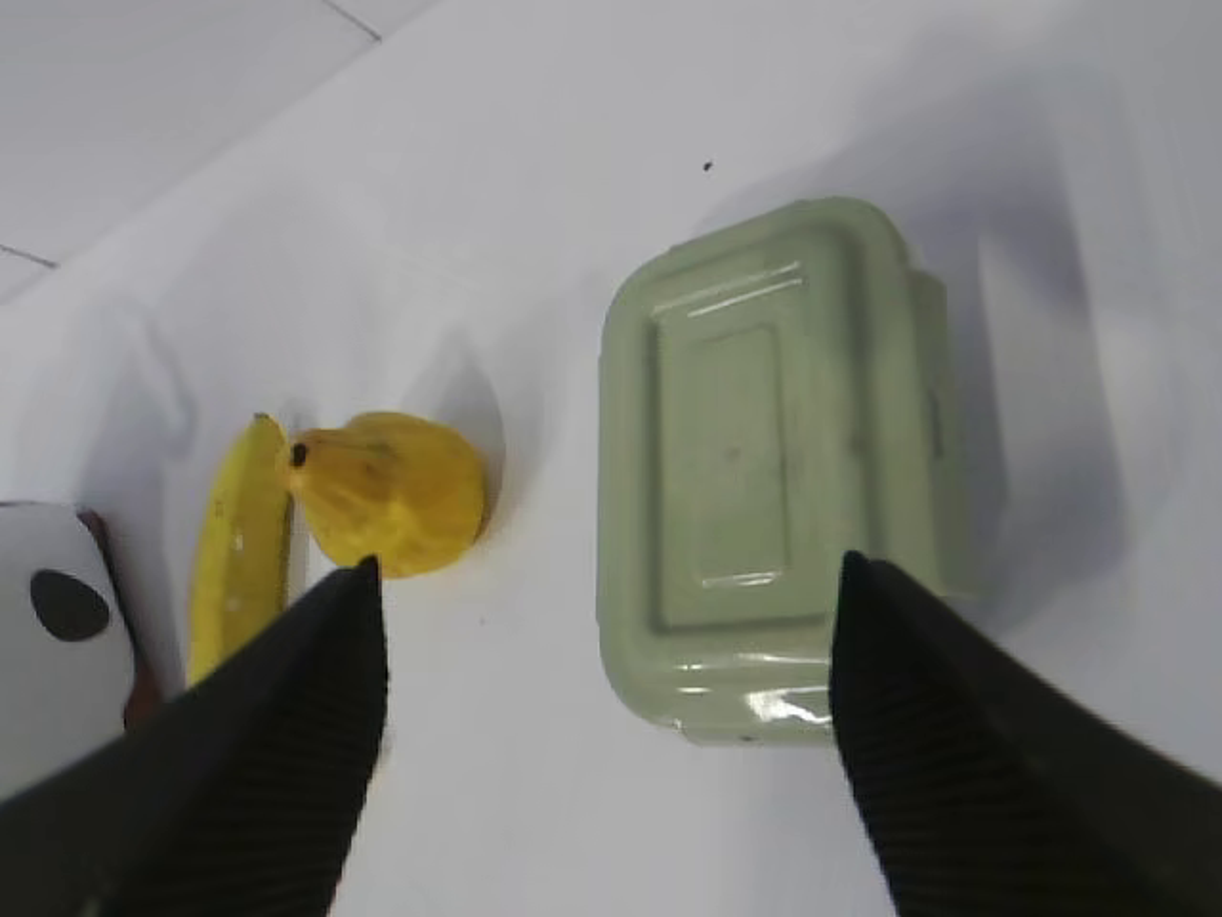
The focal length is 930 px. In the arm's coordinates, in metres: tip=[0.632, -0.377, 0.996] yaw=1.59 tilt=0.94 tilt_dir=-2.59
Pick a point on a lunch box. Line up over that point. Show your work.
Lunch box: at (785, 459)
Where the gripper would land: (966, 689)
Error right in the picture ≈ -0.024 m
Error up in the picture ≈ 0.057 m
Picture right, in the arm's axes = (cos(yaw), sin(yaw)) = (cos(1.59), sin(1.59)) = (-0.019, 1.000)
Picture up, in the arm's axes = (-sin(yaw), cos(yaw)) = (-1.000, -0.019)
Move = error right · picture right + error up · picture up = -0.024 · (-0.019, 1.000) + 0.057 · (-1.000, -0.019) = (-0.057, -0.025) m
New position = tip + move = (0.632, -0.377) + (-0.057, -0.025) = (0.575, -0.402) m
Length of the move = √((-0.057)² + (-0.025)²) = 0.062 m
Lined up already (within 0.02 m)? 0.062 ≥ 0.02, so no
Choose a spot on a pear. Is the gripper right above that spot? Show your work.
Pear: at (392, 490)
Where the gripper would land: (966, 689)
Error right in the picture ≈ -0.189 m
Error up in the picture ≈ 0.080 m
Picture right, in the arm's axes = (cos(yaw), sin(yaw)) = (cos(1.59), sin(1.59)) = (-0.019, 1.000)
Picture up, in the arm's axes = (-sin(yaw), cos(yaw)) = (-1.000, -0.019)
Move = error right · picture right + error up · picture up = -0.189 · (-0.019, 1.000) + 0.080 · (-1.000, -0.019) = (-0.076, -0.191) m
New position = tip + move = (0.632, -0.377) + (-0.076, -0.191) = (0.556, -0.568) m
Length of the move = √((-0.076)² + (-0.191)²) = 0.206 m
Lined up (within 0.02 m)? 0.206 ≥ 0.02, so no
